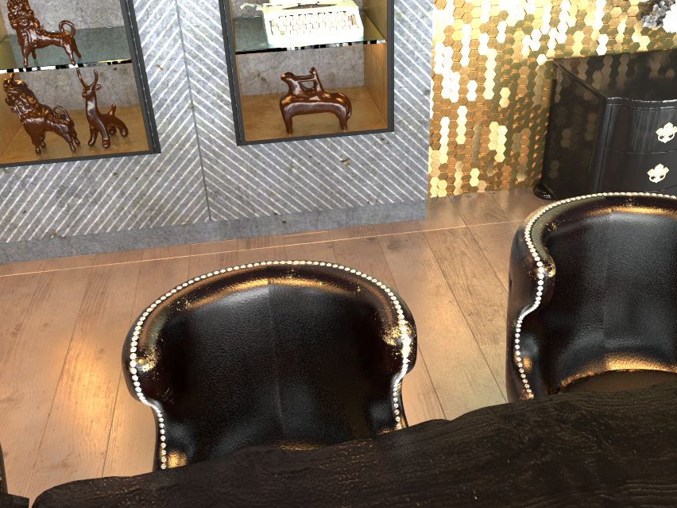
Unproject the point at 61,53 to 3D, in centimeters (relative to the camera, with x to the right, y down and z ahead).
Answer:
(-123, -89, 315)

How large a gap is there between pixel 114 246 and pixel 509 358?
8.38 feet

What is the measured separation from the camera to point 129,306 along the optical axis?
3.15 metres

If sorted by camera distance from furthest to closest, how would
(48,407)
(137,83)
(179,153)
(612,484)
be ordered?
(179,153) → (137,83) → (48,407) → (612,484)

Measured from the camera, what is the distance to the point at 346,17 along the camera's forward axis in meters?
3.20

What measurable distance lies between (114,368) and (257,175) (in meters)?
1.16

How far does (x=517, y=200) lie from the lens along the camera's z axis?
3.85m

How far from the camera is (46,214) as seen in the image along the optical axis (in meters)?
3.38

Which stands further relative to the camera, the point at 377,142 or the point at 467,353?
the point at 377,142

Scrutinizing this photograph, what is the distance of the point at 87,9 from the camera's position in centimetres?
349

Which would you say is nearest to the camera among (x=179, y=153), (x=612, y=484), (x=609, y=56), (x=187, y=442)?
(x=612, y=484)

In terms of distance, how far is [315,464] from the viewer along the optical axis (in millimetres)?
1133

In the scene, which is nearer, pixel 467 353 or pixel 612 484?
pixel 612 484

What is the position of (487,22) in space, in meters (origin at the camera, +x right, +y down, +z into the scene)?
(0.73, -1.13, 3.47)

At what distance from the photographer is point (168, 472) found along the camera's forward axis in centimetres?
113

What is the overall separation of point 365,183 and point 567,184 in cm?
103

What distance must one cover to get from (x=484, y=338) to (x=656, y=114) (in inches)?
48.9

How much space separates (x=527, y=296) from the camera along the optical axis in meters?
1.35

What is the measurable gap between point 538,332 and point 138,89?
223 centimetres

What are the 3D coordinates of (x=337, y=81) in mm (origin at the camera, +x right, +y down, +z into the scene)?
(-6, -939, 3850)

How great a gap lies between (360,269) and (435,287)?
1.23 feet

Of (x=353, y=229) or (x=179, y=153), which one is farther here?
(x=353, y=229)

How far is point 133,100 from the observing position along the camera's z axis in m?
3.75
